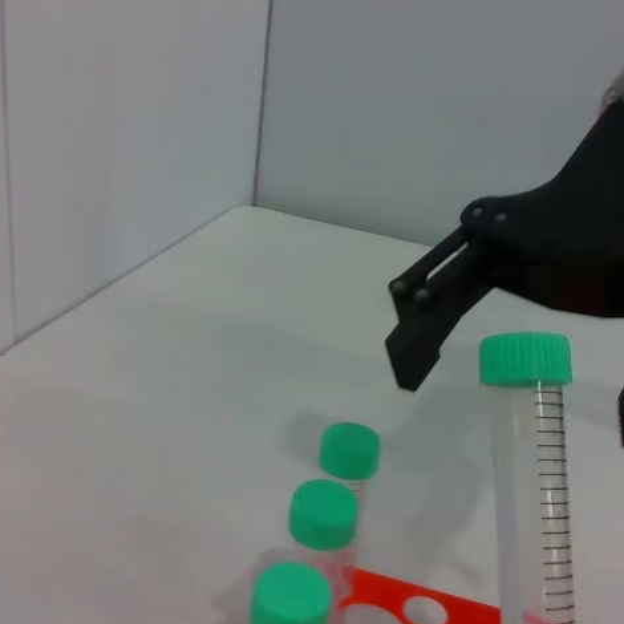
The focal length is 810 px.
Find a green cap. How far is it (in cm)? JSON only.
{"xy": [324, 507], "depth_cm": 24.0}
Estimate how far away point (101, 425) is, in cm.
46.0
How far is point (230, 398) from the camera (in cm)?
50.4
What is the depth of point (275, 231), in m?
0.778
